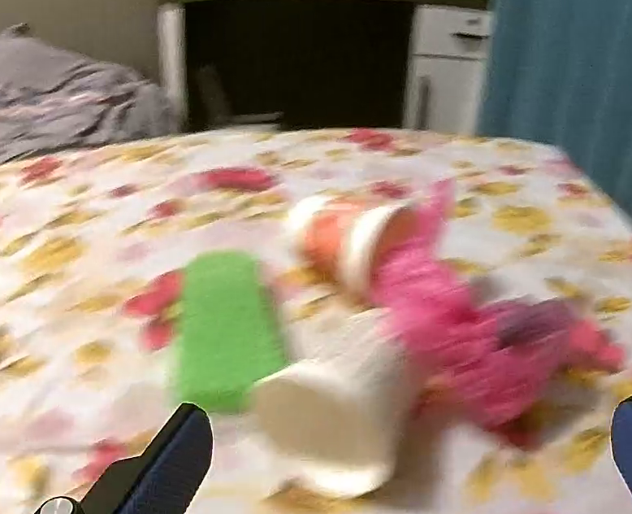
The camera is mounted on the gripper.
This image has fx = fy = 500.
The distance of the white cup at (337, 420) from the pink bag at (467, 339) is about 7.2 centimeters.
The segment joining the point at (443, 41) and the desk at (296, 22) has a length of 46.5 centimeters.
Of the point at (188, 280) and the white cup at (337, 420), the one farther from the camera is the point at (188, 280).
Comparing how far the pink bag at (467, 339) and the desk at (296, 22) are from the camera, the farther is the desk.
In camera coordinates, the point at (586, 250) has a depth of 39.4 centimeters.
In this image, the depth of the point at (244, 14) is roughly 143.9 centimeters.
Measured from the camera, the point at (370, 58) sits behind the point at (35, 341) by 108.8 centimeters.
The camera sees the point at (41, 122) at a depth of 111.6 centimeters.
